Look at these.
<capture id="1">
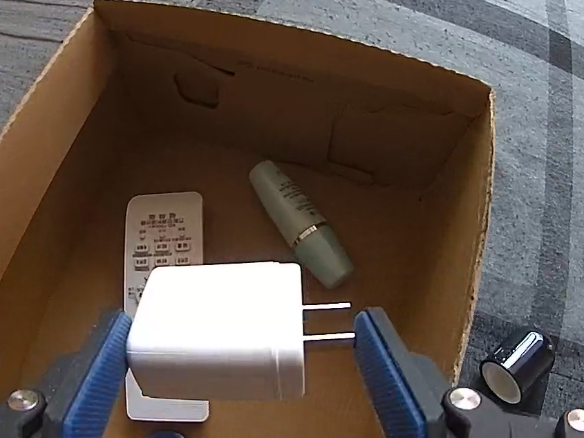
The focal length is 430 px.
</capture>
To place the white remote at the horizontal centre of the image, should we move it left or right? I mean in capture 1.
Right
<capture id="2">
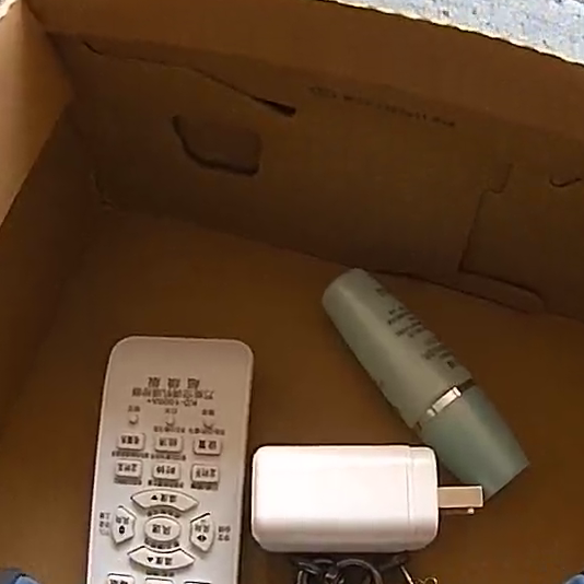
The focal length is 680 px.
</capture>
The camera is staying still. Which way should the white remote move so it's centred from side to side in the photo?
Right
